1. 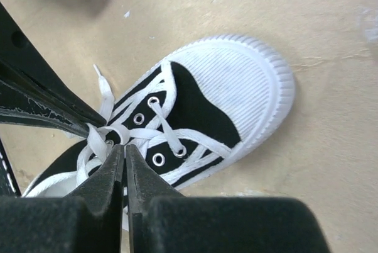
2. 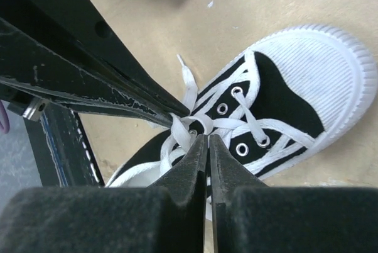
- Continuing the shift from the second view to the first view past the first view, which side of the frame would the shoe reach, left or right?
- left
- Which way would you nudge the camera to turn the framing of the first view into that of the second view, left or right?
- left
